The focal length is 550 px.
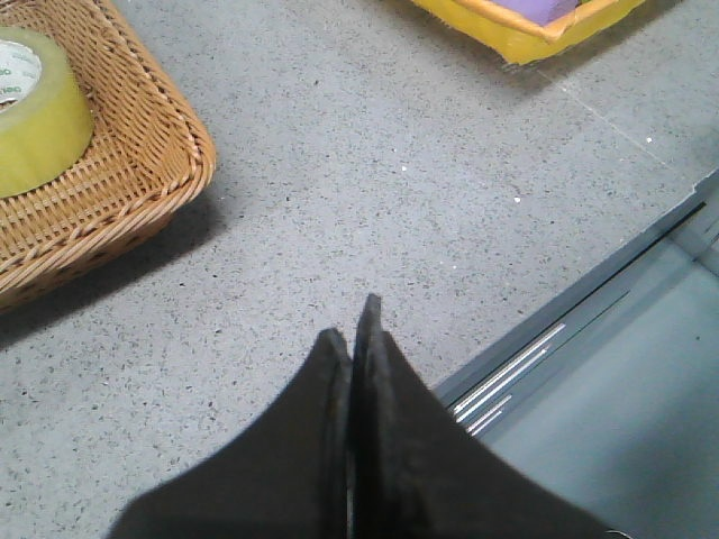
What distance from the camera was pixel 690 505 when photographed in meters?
0.921

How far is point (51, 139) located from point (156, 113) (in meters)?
0.067

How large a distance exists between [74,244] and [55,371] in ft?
0.267

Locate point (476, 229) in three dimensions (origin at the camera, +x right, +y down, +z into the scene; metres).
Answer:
(0.076, -0.010, 0.359)

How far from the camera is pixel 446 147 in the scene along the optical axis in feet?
1.312

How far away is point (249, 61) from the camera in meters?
0.452

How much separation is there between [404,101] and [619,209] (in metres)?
0.173

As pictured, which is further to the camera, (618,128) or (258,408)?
(618,128)

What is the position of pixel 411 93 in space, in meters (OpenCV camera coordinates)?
(0.040, -0.118, 0.431)

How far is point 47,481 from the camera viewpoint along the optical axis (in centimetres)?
27.4

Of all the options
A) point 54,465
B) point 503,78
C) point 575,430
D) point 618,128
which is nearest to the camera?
point 54,465

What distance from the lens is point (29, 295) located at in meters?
0.310

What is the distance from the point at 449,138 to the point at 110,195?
23.6 cm

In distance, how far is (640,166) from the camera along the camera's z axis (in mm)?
390

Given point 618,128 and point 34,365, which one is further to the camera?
point 618,128

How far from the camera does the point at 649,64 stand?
0.451 metres

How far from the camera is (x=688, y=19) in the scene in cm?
48.5
